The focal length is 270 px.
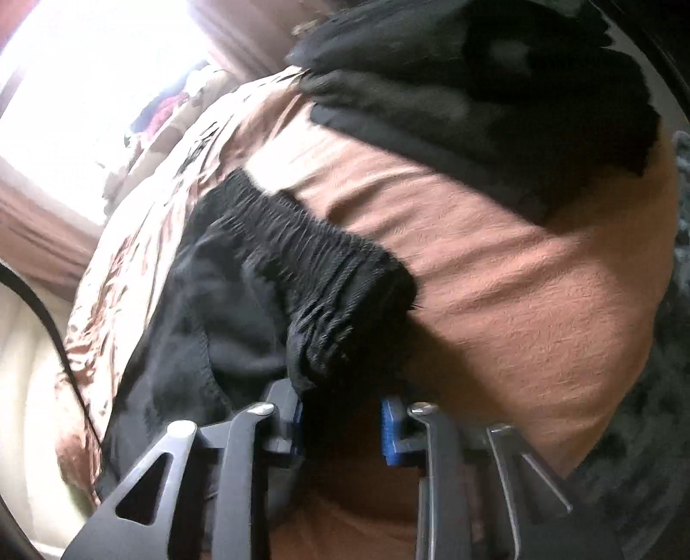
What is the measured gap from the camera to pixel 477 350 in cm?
12.1

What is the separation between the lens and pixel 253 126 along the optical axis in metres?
0.41

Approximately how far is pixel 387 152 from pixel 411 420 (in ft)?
0.70

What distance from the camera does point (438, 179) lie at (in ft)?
0.57

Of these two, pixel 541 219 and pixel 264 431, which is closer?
pixel 264 431

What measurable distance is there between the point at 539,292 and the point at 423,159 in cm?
13.1

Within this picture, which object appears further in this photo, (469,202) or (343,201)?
(343,201)

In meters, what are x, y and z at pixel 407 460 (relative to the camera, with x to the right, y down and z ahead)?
(0.018, 0.046, 0.064)

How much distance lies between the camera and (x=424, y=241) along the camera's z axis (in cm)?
16.1

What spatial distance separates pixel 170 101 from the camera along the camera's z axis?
1.15m

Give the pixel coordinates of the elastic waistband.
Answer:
(327,266)

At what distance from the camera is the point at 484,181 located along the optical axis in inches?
5.87

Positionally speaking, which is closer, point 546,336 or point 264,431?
point 264,431

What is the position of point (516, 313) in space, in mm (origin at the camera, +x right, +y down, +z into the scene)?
(86, 9, 117)

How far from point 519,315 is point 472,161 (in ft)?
0.35

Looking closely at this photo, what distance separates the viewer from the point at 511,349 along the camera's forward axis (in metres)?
0.11

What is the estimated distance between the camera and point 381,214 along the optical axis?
0.19 m

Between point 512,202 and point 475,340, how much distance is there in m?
0.09
